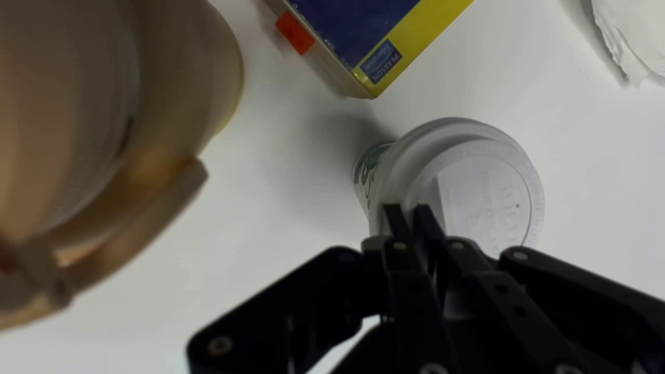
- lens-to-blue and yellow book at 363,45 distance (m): 0.235
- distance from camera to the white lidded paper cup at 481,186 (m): 0.171
